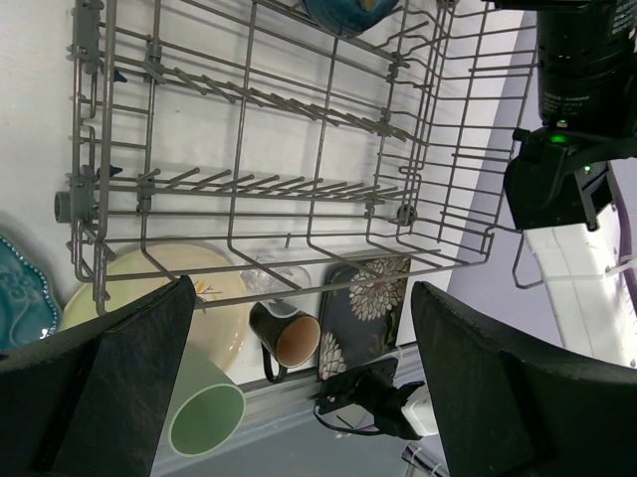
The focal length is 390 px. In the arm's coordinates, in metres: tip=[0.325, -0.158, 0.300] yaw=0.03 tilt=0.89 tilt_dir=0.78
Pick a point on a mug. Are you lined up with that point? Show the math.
Mug: at (291, 338)
Where the gripper would land if it went straight down: (109, 187)
Gap right in the image ≈ 0.162 m
Gap up in the image ≈ -0.196 m
Image right, in the arm's axes = (cos(yaw), sin(yaw)) = (cos(0.03), sin(0.03)) = (1.000, 0.030)
Image up, in the arm's axes = (-sin(yaw), cos(yaw)) = (-0.030, 1.000)
Move = gap right × image right + gap up × image up = 0.162 × (1.000, 0.030) + (-0.196) × (-0.030, 1.000) = (0.168, -0.191) m
Goal = tip + move = (0.325, -0.158) + (0.168, -0.191) = (0.493, -0.349) m
Length of the move = √(0.168² + (-0.191)²) = 0.254 m
Lined up (within 0.02 m)? 0.254 ≥ 0.02, so no
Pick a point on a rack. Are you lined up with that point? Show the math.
Rack: at (242, 129)
Where the gripper would land if it went straight down: (109, 187)
Gap right in the image ≈ 0.142 m
Gap up in the image ≈ 0.045 m
Image right, in the arm's axes = (cos(yaw), sin(yaw)) = (cos(0.03), sin(0.03)) = (1.000, 0.030)
Image up, in the arm's axes = (-sin(yaw), cos(yaw)) = (-0.030, 1.000)
Move = gap right × image right + gap up × image up = 0.142 × (1.000, 0.030) + 0.045 × (-0.030, 1.000) = (0.141, 0.049) m
Goal = tip + move = (0.325, -0.158) + (0.141, 0.049) = (0.466, -0.109) m
Length of the move = √(0.141² + 0.049²) = 0.149 m
Lined up (within 0.02 m)? 0.149 ≥ 0.02, so no
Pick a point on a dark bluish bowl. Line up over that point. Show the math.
Dark bluish bowl: at (343, 17)
Where the gripper would land if it went straight down: (109, 187)
Gap right in the image ≈ 0.199 m
Gap up in the image ≈ 0.148 m
Image right, in the arm's axes = (cos(yaw), sin(yaw)) = (cos(0.03), sin(0.03)) = (1.000, 0.030)
Image up, in the arm's axes = (-sin(yaw), cos(yaw)) = (-0.030, 1.000)
Move = gap right × image right + gap up × image up = 0.199 × (1.000, 0.030) + 0.148 × (-0.030, 1.000) = (0.195, 0.154) m
Goal = tip + move = (0.325, -0.158) + (0.195, 0.154) = (0.520, -0.004) m
Length of the move = √(0.195² + 0.154²) = 0.248 m
Already lined up (within 0.02 m)? 0.248 ≥ 0.02, so no
